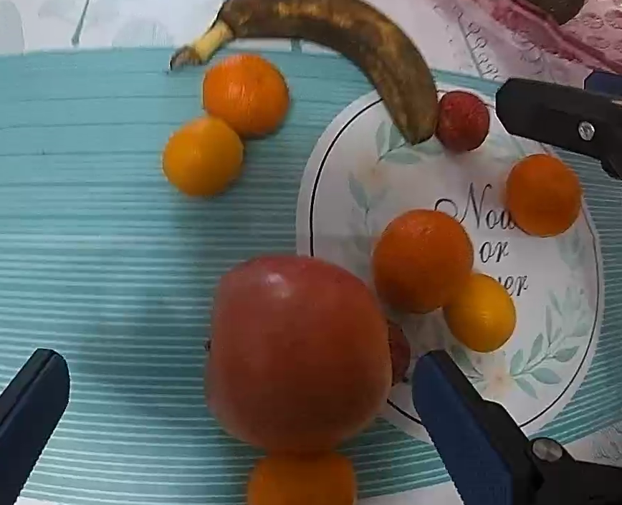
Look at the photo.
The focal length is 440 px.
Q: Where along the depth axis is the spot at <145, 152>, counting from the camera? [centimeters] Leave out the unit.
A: 19.5
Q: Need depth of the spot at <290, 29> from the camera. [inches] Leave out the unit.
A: 8.7
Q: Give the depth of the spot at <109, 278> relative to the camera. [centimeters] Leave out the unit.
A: 17.4
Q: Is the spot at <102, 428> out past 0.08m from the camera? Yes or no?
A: yes
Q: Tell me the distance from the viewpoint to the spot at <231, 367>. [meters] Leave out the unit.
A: 0.127
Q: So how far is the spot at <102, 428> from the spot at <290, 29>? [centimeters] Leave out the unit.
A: 22.1
